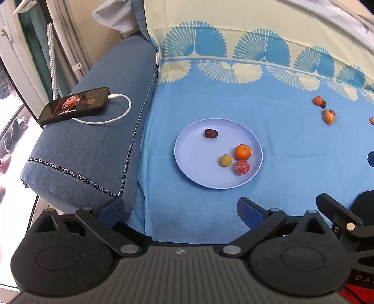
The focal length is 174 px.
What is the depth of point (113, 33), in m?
0.726
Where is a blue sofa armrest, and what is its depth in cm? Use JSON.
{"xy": [93, 145], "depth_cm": 27.3}
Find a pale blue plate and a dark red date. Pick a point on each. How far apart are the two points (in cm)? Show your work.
Pale blue plate: pixel (194, 164), depth ≈ 38.5 cm
Dark red date: pixel (211, 133), depth ≈ 41.7 cm
Gap in the image plane ≈ 8.4 cm
Depth gap = 41.7 - 38.5 = 3.2 cm
Straight-line distance = √(gap in the image plane² + depth gap²) = √(8.4² + 3.2²) = 9.0 cm
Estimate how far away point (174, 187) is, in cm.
35.7
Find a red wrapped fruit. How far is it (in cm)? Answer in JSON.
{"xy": [242, 167], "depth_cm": 34.5}
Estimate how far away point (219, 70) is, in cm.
62.7
